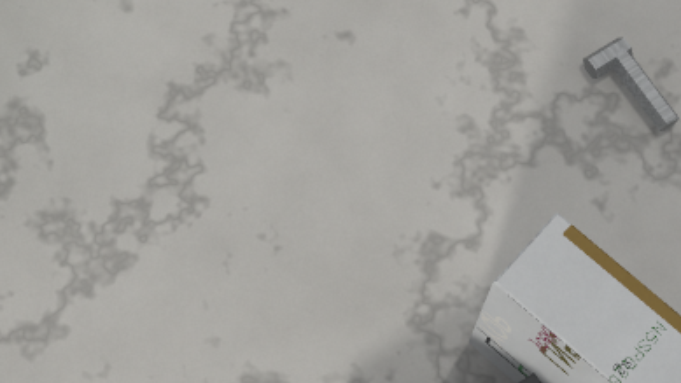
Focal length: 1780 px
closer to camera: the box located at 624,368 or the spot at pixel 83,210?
Pretty sure it's the box located at 624,368.
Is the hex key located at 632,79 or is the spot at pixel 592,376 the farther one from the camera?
The more distant is the hex key located at 632,79.
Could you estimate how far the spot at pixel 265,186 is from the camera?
About 60.6cm from the camera.
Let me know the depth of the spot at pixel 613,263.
Maybe 52.6cm.
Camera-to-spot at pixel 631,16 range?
The spot at pixel 631,16 sits about 63.2cm away.
